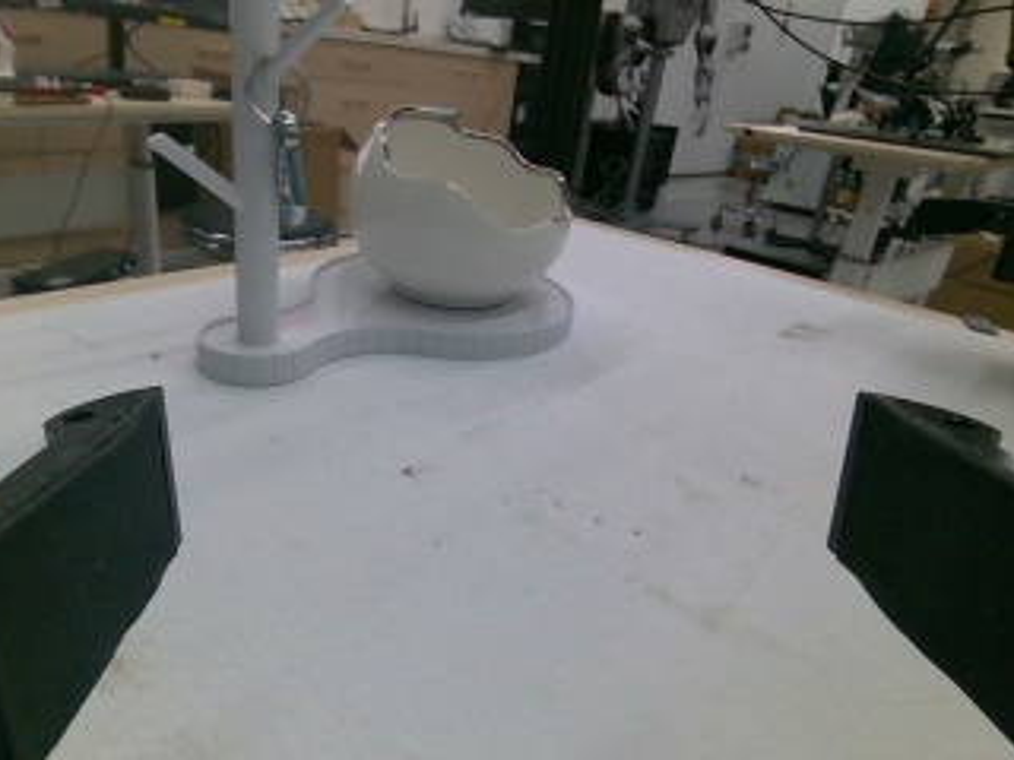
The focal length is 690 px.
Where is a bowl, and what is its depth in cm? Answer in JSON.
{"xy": [461, 213], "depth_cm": 36.0}
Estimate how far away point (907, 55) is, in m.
2.229
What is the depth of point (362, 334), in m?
0.366
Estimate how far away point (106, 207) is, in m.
1.887
